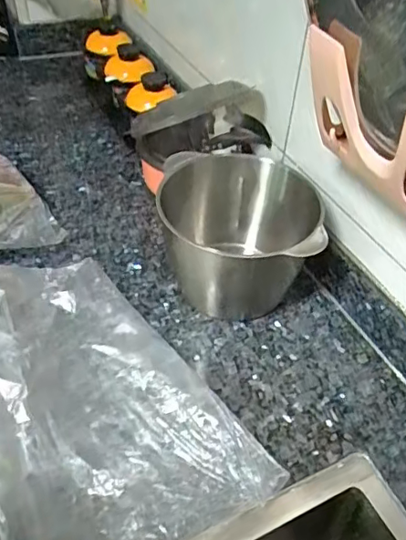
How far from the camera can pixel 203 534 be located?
44.5 centimetres

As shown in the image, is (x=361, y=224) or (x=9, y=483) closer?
(x=9, y=483)

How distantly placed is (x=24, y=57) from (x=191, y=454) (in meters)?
0.949

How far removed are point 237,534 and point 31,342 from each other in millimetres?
277

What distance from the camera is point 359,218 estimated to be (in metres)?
0.624

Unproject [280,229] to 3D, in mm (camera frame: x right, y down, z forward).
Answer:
(93, -48, 624)

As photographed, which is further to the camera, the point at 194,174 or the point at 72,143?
the point at 72,143

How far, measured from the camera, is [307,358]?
0.600 m

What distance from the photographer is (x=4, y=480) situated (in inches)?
18.65

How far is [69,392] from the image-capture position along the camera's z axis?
0.549m

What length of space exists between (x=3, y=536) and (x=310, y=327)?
39.1 cm

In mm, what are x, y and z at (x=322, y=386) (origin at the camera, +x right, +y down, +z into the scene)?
(134, 130, 573)

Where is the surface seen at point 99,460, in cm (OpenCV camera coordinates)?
(-9.7, 18.0, 49.3)

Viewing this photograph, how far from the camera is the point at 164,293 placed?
2.187ft

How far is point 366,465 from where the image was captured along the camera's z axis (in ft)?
1.672

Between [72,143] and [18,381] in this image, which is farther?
[72,143]

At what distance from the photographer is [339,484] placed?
0.497 meters

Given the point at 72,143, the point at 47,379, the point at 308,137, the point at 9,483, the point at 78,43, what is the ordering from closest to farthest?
the point at 9,483 < the point at 47,379 < the point at 308,137 < the point at 72,143 < the point at 78,43

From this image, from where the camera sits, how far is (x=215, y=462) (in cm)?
49.6

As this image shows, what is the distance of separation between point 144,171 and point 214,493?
48.2 centimetres

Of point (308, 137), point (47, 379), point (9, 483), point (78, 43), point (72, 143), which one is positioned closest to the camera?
point (9, 483)

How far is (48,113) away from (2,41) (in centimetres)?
24.5

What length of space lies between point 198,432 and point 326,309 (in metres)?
0.249
